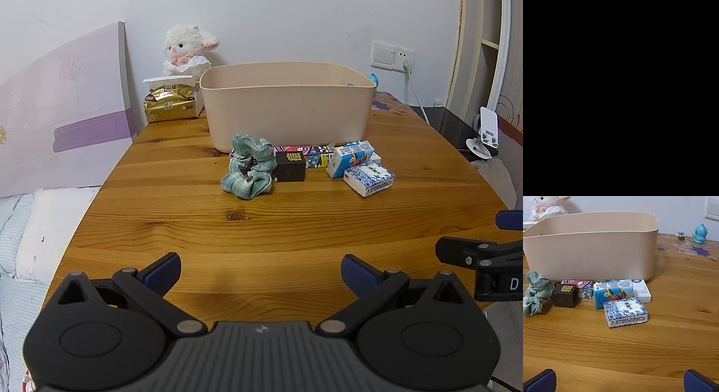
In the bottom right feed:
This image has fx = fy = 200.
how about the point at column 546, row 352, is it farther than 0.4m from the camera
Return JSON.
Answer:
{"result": false}
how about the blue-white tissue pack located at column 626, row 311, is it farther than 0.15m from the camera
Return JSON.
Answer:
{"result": true}
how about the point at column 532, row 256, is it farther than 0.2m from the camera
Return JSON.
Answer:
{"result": true}
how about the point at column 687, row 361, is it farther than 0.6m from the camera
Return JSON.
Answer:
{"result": false}
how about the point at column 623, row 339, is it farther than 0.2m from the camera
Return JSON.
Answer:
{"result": true}
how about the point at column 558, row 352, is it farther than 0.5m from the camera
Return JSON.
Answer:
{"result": false}
